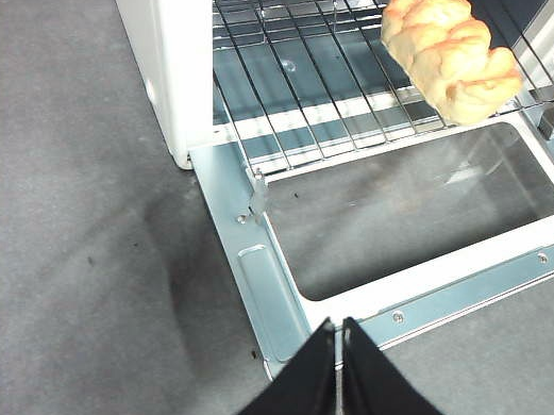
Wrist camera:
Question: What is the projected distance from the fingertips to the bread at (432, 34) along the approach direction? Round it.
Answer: 23 cm more.

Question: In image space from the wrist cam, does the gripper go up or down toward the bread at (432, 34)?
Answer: Head up to aim at the bread at (432, 34).

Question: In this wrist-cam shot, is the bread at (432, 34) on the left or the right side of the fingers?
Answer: For the bread at (432, 34), it's right.

